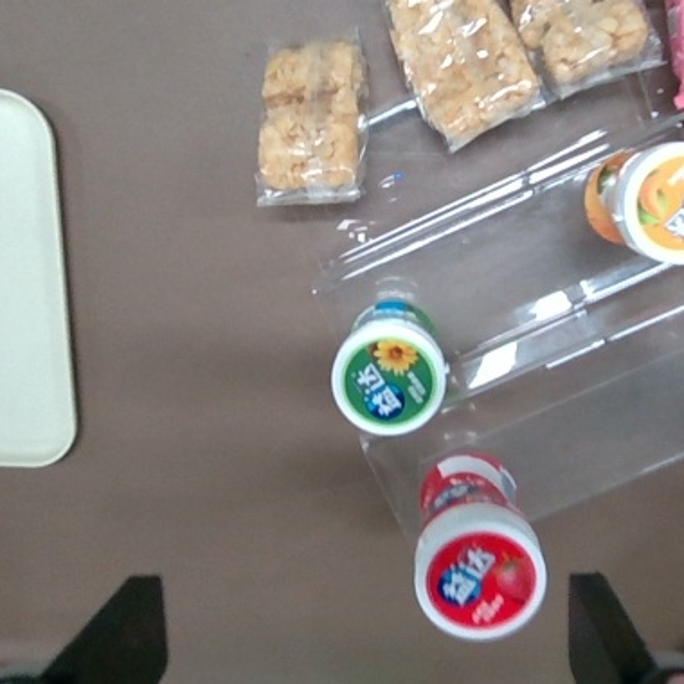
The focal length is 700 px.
the green gum located at (x=393, y=378) forward offset from the gripper tips along the gripper's pointing direction:
17.9 centimeters
wrist-cam vertical offset from the tool axis to the green gum located at (x=393, y=378):
1.4 centimeters up
the red-lidded bottle located at (x=481, y=567) lateral side vs the fingertips:
Right
fingers to the red-lidded bottle located at (x=481, y=567) forward along the approach axis:
12.4 centimeters
